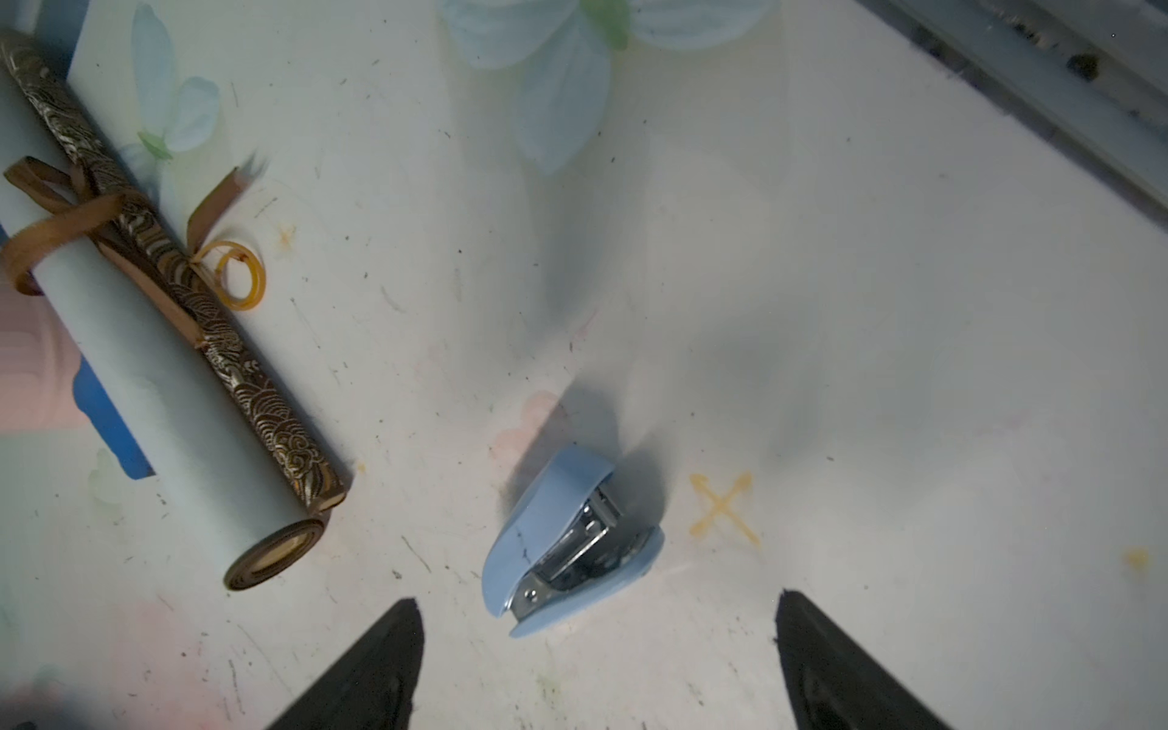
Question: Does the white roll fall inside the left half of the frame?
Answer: Yes.

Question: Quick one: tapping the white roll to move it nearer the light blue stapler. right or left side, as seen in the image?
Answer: Left.

